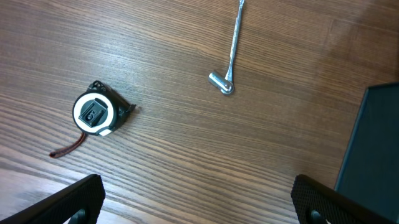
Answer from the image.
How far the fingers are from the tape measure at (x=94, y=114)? 18.0 cm
